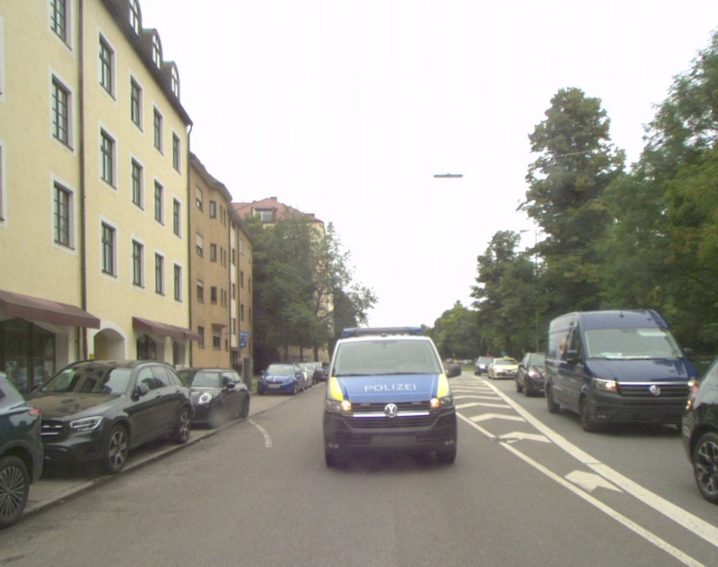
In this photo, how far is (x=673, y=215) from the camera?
65.3 ft

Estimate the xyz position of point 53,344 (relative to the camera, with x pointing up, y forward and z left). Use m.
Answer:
(-1.90, 16.56, 9.47)

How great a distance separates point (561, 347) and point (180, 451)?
9.04 metres

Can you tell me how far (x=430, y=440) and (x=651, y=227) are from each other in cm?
2235

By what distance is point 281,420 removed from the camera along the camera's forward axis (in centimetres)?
1486

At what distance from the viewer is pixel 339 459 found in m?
7.04

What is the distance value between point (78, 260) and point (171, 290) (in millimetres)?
9107

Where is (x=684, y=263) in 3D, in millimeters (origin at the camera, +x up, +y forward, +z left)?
(714, 22929, -13413)

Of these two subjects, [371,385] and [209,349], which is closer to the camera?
[371,385]

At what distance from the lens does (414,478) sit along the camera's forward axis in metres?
7.07

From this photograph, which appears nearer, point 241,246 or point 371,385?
point 371,385

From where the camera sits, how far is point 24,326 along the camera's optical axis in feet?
50.7

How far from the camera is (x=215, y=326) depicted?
35319 millimetres

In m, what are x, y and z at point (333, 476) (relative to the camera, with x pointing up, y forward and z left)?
(-2.75, 7.41, 0.36)

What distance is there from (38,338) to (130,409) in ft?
32.0

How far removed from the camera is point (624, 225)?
26.4 metres

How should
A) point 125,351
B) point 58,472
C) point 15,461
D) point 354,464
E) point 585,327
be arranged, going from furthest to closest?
point 125,351 → point 585,327 → point 354,464 → point 58,472 → point 15,461

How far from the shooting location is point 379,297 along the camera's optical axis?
61.3m

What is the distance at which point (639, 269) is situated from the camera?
2388cm

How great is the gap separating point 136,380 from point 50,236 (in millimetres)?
9561

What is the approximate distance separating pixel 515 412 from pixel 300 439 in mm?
6952

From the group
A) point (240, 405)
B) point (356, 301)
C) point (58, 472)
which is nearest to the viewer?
point (58, 472)
